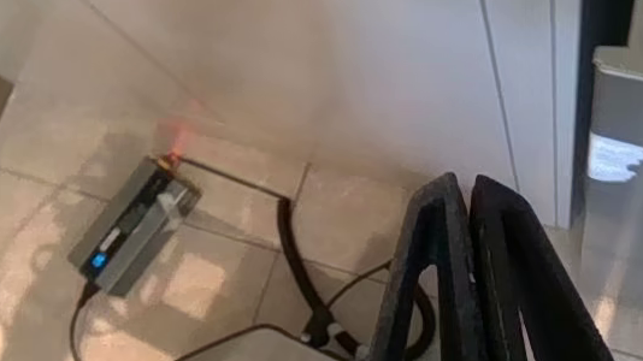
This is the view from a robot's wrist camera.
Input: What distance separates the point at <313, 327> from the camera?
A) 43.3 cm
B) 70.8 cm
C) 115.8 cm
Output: C)
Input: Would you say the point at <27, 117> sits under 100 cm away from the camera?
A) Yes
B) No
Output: B)
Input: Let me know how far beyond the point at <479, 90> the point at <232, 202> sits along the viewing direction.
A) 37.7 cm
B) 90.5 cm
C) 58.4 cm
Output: C)
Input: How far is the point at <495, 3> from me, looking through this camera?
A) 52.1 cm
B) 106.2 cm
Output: A)
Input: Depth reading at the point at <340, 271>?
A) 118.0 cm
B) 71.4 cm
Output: A)
